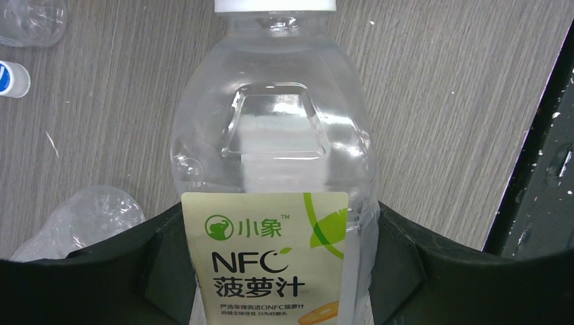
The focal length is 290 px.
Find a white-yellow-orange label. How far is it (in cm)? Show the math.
Location: (266, 238)
Edges: (192, 258), (342, 258)
Span in pixels = 342 − 192 = 150 px
Actual span ≈ 4.9 cm
Depth = focal length × actual span ÷ span in pixels = 290 × 4.9 ÷ 150 = 9.5 cm
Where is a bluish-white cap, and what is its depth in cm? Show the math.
Location: (15, 76)
Edges: (15, 63), (15, 97)
Span in pixels = 97 − 63 = 34 px
Actual span ≈ 3.0 cm
Depth = focal length × actual span ÷ span in pixels = 290 × 3.0 ÷ 34 = 25.6 cm
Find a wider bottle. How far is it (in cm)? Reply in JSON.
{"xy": [273, 156], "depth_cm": 8.5}
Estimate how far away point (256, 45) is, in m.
0.088
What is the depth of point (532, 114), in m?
0.205
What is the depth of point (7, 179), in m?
0.274
